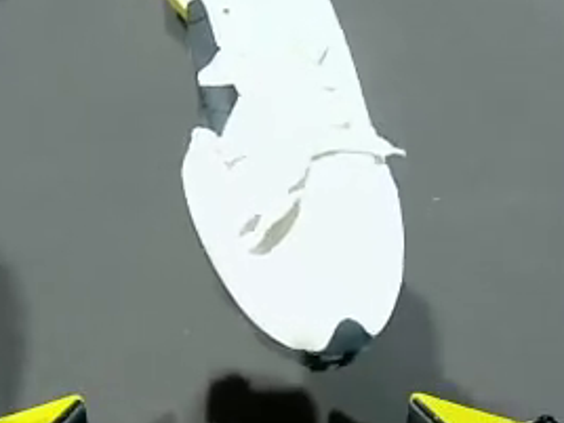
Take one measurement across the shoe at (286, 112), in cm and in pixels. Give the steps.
Physical span ≈ 9.4 cm
Opposite edges: (186, 156), (358, 81)
Span in the image = √((358 - 186)² + (156 - 81)²) = 188 px
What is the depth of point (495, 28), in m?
0.292
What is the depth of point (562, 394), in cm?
20.9
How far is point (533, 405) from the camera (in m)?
0.210
